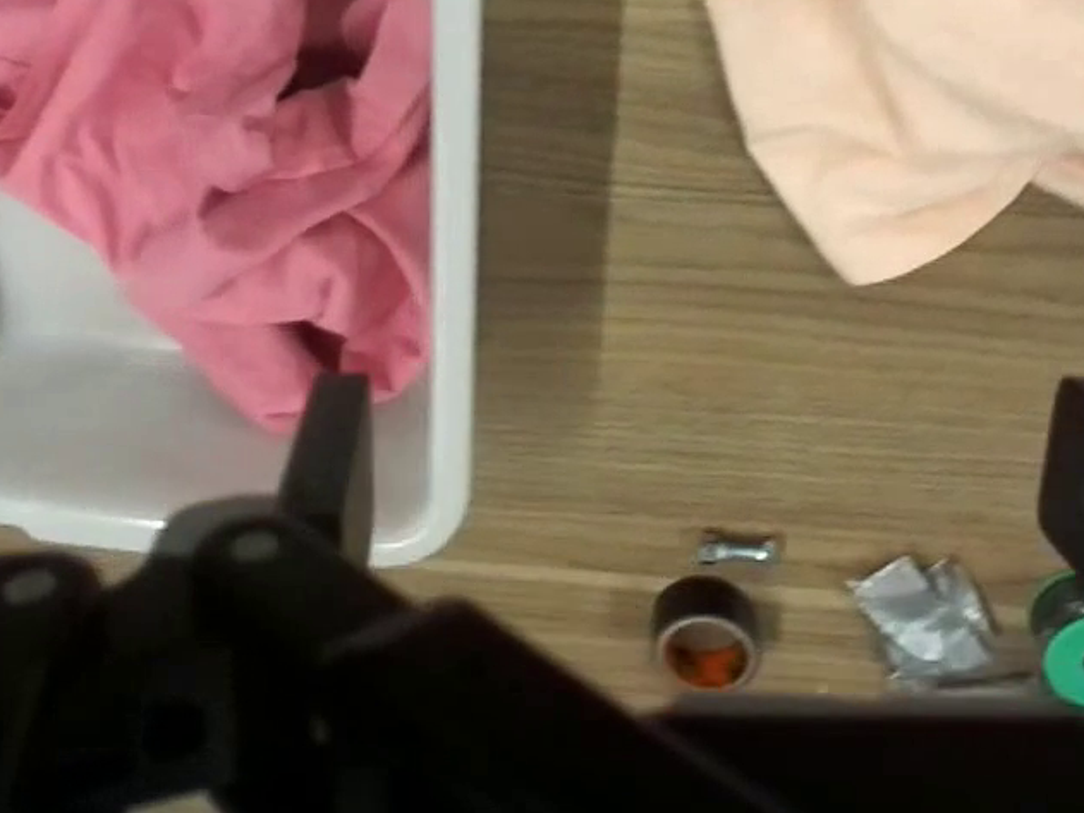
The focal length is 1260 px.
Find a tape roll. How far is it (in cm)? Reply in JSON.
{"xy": [703, 611], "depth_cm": 57.6}
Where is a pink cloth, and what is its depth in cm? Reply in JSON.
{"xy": [169, 78], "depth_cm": 48.3}
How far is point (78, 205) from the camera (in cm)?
51.7
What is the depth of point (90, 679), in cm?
10.3
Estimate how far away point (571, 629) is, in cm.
62.0
